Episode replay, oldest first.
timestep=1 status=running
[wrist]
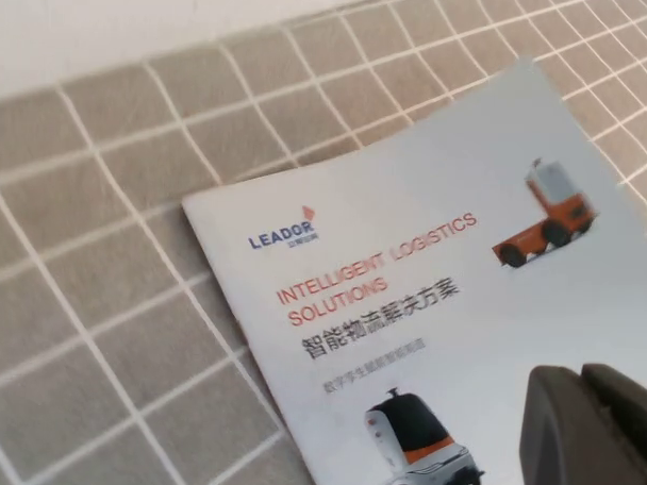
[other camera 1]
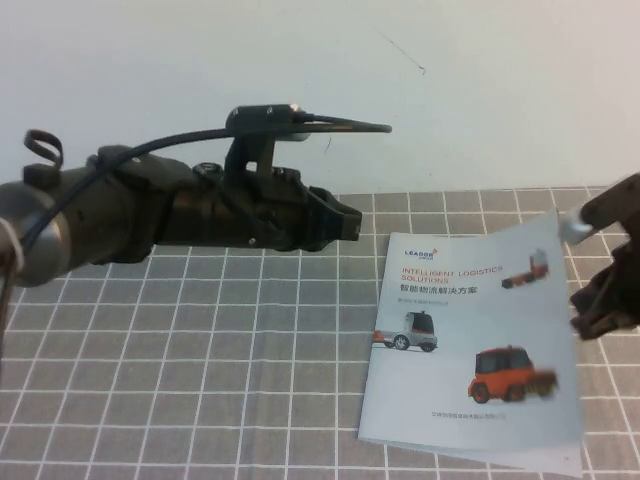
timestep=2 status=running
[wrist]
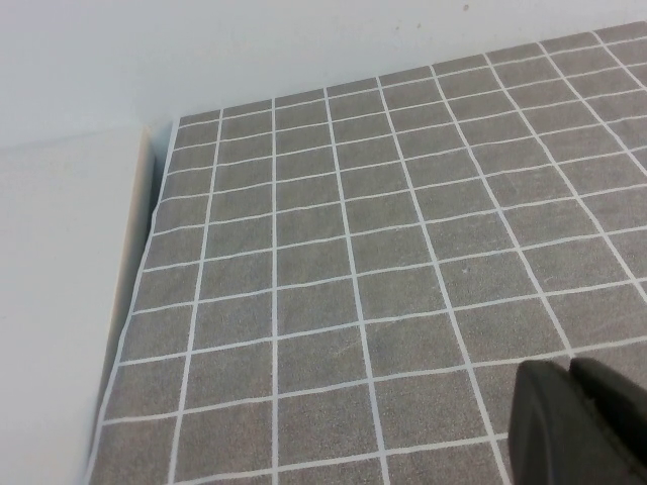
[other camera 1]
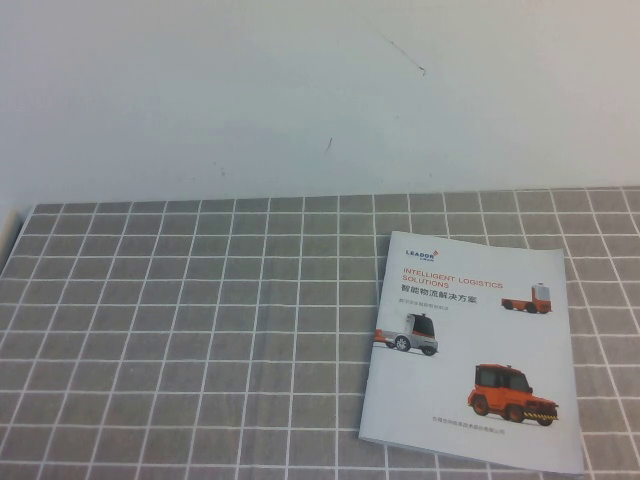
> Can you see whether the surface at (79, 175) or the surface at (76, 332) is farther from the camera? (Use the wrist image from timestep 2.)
The surface at (79, 175).
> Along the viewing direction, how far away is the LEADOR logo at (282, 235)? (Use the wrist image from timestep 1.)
39cm.
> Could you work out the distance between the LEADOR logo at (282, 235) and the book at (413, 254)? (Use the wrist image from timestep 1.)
9cm.
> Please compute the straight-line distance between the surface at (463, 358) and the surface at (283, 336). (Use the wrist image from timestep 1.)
12cm.
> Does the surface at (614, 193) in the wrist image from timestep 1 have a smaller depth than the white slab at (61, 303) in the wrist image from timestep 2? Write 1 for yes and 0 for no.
0
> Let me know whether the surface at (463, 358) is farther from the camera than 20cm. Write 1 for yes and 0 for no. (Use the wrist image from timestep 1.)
1
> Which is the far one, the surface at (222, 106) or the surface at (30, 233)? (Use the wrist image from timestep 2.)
The surface at (222, 106).
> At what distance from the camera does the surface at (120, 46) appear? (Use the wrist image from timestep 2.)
55cm.
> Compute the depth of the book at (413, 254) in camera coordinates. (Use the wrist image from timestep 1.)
42cm.
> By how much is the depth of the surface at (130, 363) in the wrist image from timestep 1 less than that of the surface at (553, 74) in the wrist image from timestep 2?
23cm.
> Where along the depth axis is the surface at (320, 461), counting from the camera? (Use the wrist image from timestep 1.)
32cm.
